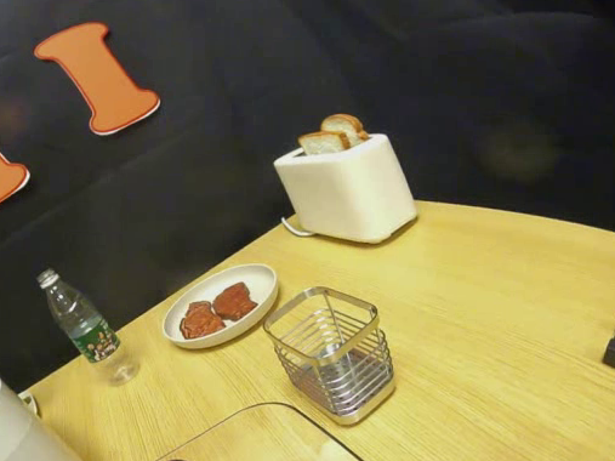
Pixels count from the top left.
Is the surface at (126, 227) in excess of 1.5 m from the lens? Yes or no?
No
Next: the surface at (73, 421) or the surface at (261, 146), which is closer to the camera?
The surface at (73, 421), I think.
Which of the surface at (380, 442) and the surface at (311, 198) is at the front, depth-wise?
The nearer one is the surface at (380, 442).
